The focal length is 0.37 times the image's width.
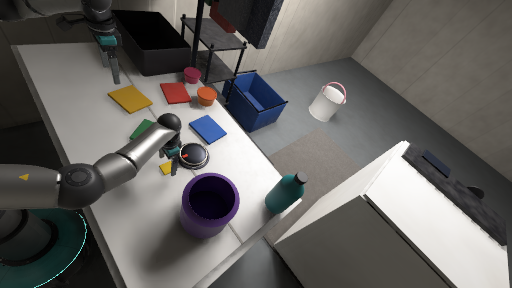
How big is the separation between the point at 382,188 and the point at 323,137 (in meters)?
1.802

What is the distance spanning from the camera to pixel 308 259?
1.360m

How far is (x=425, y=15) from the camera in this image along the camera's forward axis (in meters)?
3.996

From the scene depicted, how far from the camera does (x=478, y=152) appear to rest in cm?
414.6

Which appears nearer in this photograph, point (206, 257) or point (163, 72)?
point (206, 257)

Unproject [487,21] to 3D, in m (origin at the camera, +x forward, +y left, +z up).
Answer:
(3.493, -3.975, 2.104)

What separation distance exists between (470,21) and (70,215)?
19.622 ft

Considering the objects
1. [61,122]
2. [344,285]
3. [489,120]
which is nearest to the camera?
[61,122]

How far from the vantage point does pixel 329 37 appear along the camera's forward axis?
3.677m

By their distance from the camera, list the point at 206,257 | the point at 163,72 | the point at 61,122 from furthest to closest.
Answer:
the point at 163,72
the point at 61,122
the point at 206,257

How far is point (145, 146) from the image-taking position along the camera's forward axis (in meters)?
0.502

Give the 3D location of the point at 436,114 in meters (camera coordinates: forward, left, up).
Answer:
(4.405, -3.909, 0.639)

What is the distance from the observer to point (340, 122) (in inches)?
123.34

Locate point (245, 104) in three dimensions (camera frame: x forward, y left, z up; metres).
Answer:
(2.174, 0.112, 0.422)

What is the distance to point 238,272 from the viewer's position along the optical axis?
1452mm

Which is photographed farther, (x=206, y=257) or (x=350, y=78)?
(x=350, y=78)

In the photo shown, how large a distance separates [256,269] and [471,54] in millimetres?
5241

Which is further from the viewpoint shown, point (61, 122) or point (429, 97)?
point (429, 97)

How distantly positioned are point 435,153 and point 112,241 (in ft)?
15.350

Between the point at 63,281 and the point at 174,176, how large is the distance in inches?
35.34

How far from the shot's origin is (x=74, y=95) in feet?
2.848

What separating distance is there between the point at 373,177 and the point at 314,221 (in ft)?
1.353

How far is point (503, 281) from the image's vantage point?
0.872 meters
